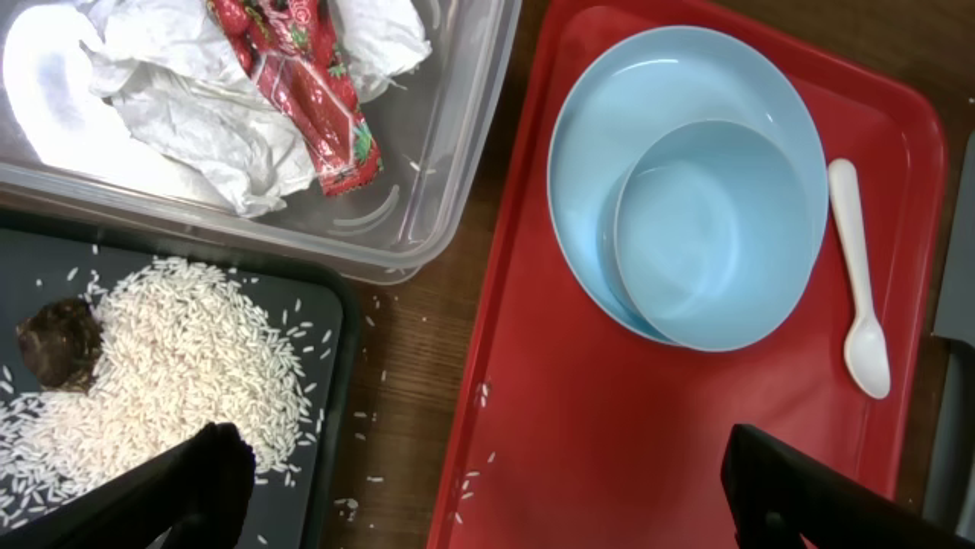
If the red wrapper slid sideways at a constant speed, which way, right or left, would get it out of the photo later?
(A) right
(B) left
(A)
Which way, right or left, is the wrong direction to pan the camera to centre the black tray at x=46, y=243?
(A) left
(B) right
(B)
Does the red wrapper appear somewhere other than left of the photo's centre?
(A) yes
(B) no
(B)
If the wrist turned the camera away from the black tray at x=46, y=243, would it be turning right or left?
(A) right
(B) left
(A)
